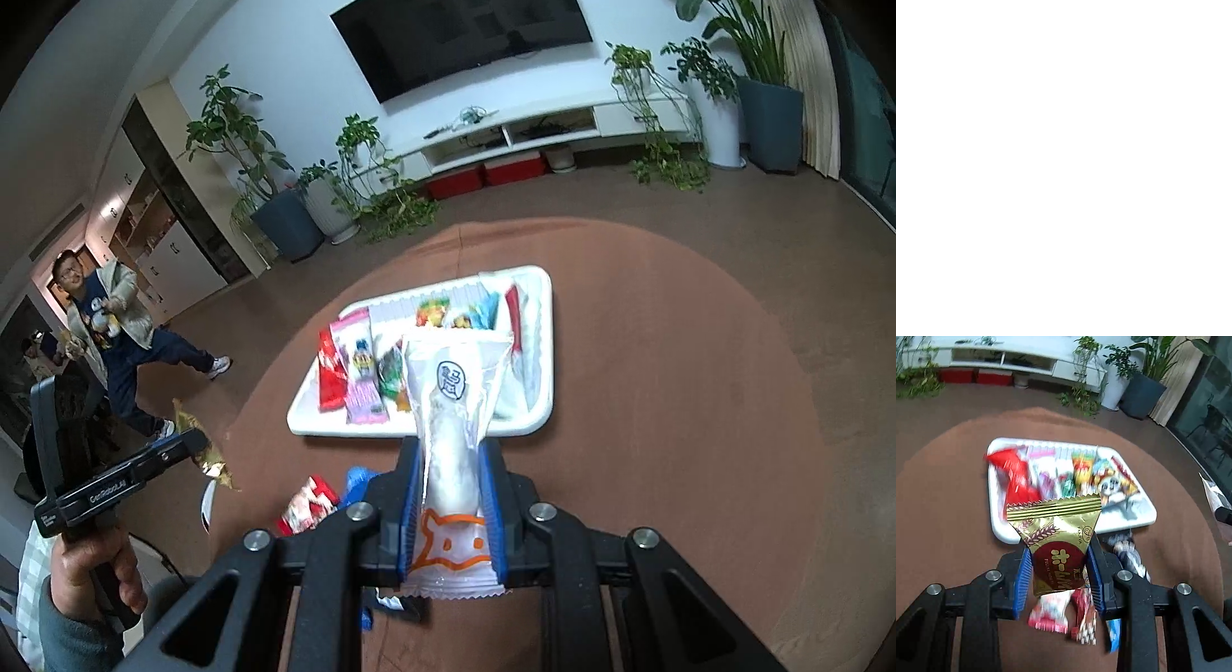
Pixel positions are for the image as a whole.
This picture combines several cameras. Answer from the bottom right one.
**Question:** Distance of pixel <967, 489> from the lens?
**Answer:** About 0.294 metres

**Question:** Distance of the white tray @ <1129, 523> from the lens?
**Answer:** About 0.308 metres

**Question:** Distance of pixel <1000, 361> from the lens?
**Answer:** About 1.394 metres

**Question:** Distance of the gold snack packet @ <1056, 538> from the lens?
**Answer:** About 0.101 metres

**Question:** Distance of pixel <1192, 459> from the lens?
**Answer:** About 2.116 metres

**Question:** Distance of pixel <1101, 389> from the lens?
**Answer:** About 1.838 metres

